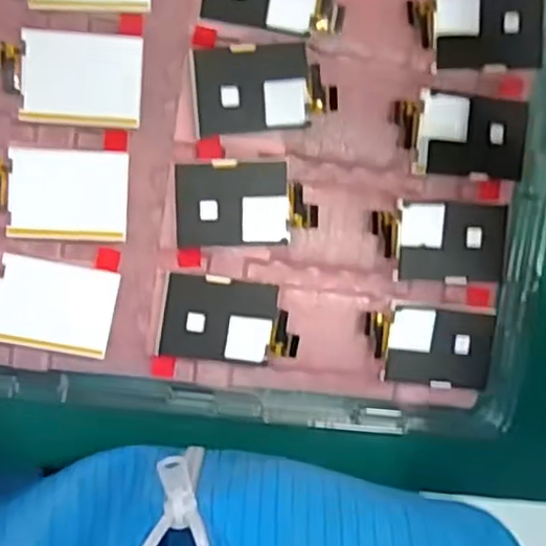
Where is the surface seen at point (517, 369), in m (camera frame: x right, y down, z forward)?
(0.107, 0.042, 0.339)

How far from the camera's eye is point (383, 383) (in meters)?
0.32

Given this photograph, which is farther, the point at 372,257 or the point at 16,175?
the point at 372,257

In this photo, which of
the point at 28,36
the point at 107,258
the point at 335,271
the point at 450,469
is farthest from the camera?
the point at 450,469

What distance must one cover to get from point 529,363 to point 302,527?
0.419 feet

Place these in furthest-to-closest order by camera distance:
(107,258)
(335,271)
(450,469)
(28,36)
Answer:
(450,469), (335,271), (107,258), (28,36)

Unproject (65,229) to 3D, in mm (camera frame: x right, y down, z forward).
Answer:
(-82, -17, 266)

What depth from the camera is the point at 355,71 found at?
290 millimetres

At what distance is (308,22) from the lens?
0.910ft

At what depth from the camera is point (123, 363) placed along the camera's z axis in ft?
0.94

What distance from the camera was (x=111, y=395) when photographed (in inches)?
11.56

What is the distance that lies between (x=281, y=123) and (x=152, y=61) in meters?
0.06

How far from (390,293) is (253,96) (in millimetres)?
104

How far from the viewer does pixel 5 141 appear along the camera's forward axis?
0.842ft

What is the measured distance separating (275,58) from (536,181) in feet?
0.44

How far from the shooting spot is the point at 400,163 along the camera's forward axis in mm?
306

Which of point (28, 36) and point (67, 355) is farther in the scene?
point (67, 355)

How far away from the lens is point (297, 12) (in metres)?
0.28

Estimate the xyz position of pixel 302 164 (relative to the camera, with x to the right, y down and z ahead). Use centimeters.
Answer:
(1.2, -4.6, 29.5)

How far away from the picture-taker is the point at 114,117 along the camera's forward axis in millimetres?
263

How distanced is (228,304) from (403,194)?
0.294 ft

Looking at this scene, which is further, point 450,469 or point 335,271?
point 450,469

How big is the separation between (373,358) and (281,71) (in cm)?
12.7
